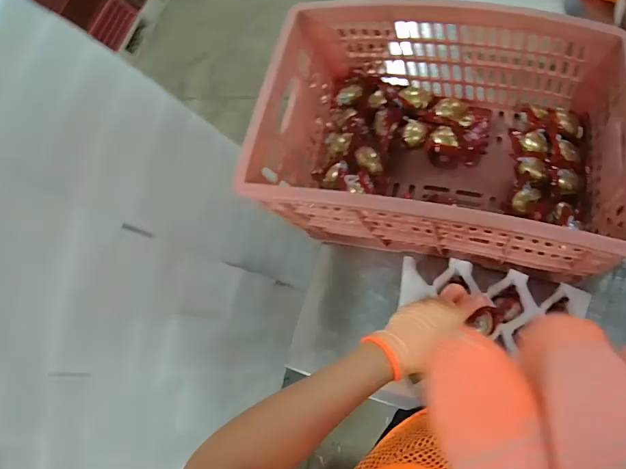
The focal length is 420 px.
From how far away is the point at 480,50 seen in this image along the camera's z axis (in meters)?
0.785

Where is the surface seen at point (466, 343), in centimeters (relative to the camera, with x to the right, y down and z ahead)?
(16.4, 11.3, 41.7)

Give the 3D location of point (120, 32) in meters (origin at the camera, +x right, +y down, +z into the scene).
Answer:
(-1.166, -1.286, 2.168)

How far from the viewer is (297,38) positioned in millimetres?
555

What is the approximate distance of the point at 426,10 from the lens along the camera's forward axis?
506mm

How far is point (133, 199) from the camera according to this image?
599mm

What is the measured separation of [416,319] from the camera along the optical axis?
0.453m

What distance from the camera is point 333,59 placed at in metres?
0.652

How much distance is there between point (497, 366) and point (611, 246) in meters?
0.178

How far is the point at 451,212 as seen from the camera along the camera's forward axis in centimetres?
44.9

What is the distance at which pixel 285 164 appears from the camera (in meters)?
0.582

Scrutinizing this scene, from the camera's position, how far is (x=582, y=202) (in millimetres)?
535

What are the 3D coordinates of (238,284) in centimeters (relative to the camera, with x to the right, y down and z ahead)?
(-16.2, 10.6, 90.6)
